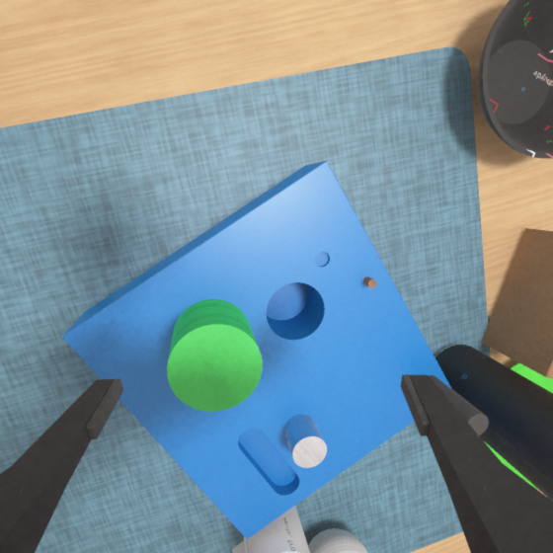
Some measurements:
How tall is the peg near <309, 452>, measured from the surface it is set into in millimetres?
24
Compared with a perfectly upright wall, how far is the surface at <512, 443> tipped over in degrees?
0
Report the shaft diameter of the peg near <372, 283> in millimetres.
6
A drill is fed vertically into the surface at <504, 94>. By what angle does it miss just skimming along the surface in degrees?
90
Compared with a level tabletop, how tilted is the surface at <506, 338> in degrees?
90
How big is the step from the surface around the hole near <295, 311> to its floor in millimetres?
38
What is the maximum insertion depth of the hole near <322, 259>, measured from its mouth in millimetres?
3
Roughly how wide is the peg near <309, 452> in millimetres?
22
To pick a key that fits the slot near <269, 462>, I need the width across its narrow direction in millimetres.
19
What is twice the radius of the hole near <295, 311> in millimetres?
37
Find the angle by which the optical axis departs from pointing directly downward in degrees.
17
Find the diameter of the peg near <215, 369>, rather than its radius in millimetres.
46
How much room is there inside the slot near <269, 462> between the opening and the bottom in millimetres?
9
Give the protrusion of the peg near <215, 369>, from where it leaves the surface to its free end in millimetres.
43
